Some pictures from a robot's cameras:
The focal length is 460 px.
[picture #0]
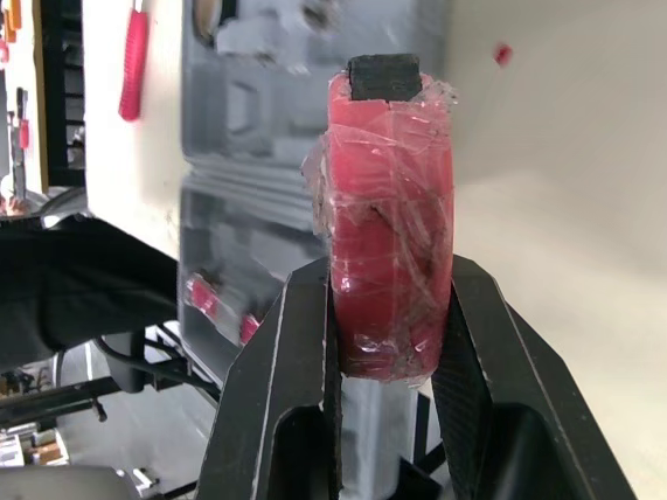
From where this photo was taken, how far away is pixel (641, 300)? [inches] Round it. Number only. 4
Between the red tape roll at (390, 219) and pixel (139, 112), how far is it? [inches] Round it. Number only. 16
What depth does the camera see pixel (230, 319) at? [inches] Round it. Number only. 10
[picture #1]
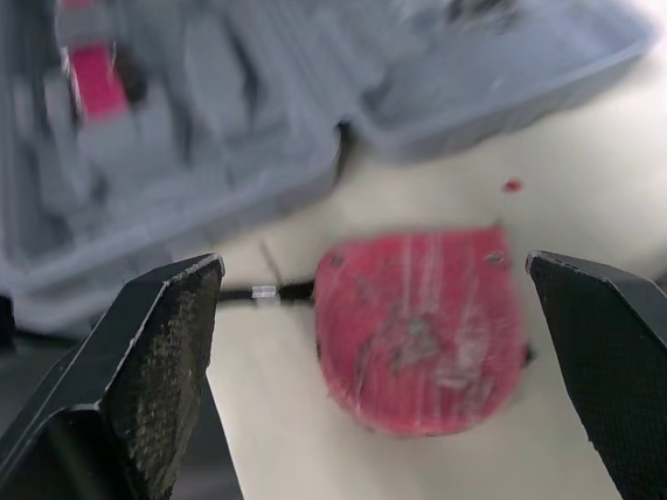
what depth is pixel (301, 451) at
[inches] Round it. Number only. 5
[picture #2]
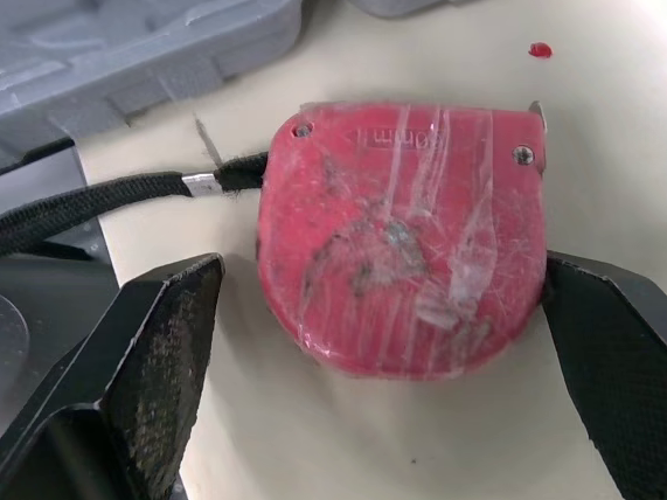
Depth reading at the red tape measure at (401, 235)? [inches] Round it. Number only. 3
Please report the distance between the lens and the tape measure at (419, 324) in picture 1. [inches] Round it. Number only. 5
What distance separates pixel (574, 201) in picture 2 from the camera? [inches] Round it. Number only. 4
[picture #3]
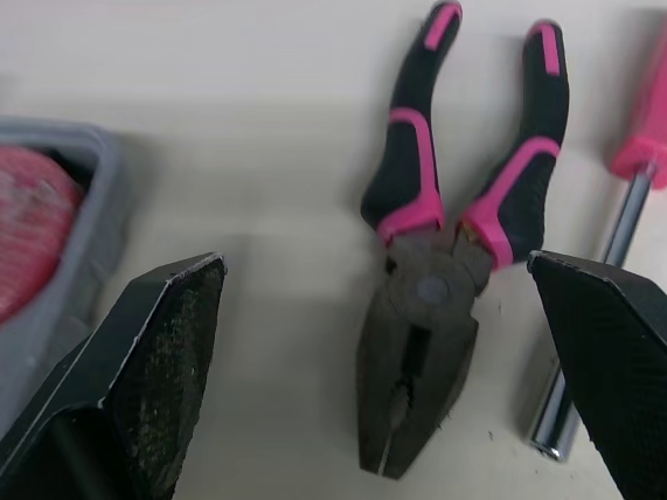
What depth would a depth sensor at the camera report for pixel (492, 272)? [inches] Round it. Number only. 5
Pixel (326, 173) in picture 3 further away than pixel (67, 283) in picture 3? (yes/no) Yes.
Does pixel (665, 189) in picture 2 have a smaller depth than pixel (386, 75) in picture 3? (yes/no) Yes.
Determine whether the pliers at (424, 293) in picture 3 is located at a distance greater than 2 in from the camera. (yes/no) Yes.
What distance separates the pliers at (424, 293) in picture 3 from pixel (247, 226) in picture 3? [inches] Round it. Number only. 2
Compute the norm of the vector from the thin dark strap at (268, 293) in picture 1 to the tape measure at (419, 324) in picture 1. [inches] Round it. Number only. 2
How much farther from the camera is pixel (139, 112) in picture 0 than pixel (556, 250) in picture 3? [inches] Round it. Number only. 11
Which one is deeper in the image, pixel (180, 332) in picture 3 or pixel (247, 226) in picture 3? pixel (247, 226) in picture 3
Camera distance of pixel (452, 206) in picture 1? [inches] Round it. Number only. 6
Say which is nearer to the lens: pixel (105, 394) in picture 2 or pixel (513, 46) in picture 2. pixel (105, 394) in picture 2
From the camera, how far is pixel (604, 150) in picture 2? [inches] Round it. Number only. 4
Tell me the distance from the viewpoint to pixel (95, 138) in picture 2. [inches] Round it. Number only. 5
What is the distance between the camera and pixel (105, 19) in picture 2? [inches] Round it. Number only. 5
